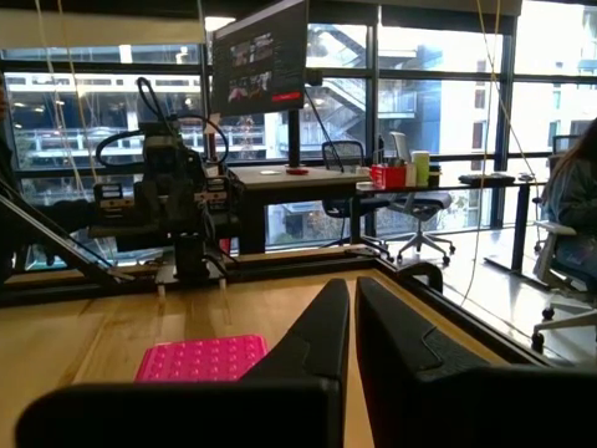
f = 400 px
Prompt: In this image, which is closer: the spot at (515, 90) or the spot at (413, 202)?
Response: The spot at (413, 202)

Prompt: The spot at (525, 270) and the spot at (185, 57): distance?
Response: 320 centimetres

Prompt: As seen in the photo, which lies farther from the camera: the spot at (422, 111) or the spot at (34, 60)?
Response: The spot at (422, 111)

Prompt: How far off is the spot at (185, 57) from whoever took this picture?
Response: 318 centimetres

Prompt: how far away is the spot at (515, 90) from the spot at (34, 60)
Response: 407 centimetres

